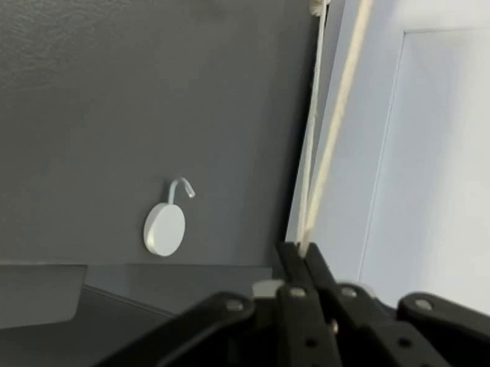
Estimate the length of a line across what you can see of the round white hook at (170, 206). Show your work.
Actual span ~ 5.2 cm
Edges: (157, 254), (179, 177)
Span in pixels = sqrt((179 - 157)**2 + (254 - 177)**2) = 80 px
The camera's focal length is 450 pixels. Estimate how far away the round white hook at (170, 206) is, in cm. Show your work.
Depth = focal length * actual span / span in pixels = 450 * 5.2 / 80 = 29.2 cm
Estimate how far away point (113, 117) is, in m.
0.241
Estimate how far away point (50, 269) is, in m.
0.235
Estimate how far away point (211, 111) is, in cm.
31.7
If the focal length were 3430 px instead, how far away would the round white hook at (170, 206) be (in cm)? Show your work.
Depth = focal length * actual span / span in pixels = 3430 * 5.2 / 80 = 222.9 cm
